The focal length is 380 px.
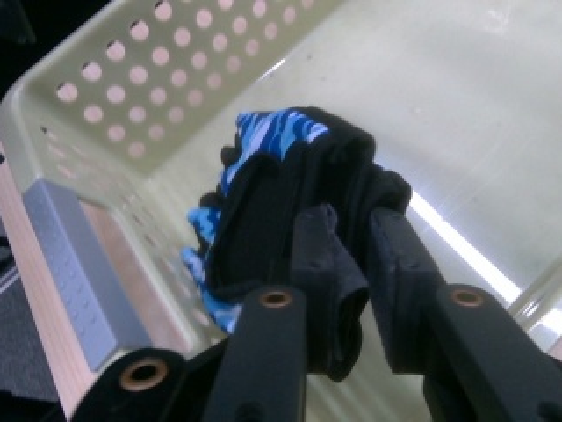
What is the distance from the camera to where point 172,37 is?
0.20 meters

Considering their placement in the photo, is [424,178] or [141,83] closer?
[424,178]

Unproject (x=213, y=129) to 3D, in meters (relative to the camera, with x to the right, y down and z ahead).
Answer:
(-0.041, -0.050, 0.240)

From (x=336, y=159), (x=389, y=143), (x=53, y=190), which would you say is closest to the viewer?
(x=336, y=159)

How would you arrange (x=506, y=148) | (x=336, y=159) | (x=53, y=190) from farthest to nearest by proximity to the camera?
1. (x=506, y=148)
2. (x=53, y=190)
3. (x=336, y=159)

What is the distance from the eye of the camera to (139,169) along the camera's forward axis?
235 millimetres

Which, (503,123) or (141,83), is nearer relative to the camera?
(503,123)

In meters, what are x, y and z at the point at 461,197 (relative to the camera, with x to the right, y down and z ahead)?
(0.081, -0.006, 0.166)

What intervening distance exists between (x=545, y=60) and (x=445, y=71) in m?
0.05

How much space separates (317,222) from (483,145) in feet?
0.41

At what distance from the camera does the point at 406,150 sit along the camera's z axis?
185 millimetres

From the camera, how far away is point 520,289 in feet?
0.47

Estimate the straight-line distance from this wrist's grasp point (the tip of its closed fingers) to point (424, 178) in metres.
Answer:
0.09

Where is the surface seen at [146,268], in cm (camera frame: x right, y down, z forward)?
(-5.2, 2.2, 15.3)

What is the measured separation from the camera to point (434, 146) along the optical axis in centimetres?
18.0

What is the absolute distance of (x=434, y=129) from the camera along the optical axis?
184 millimetres

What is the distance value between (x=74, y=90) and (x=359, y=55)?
152 mm

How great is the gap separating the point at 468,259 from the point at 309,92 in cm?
12.9

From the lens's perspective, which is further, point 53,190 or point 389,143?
point 389,143

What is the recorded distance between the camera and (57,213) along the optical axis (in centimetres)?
13.5

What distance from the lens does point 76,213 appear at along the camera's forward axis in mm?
142

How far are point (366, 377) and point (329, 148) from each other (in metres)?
0.10

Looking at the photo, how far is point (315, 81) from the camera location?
225mm

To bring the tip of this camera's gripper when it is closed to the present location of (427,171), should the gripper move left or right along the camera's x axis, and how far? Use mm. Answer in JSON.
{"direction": "right", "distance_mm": 52}

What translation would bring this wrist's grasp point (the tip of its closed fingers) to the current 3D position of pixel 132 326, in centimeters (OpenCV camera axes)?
(-6.0, 2.6, 0.1)

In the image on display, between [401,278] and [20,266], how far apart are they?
268 millimetres

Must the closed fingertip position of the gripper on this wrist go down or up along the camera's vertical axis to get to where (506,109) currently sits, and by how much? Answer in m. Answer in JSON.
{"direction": "up", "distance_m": 0.055}
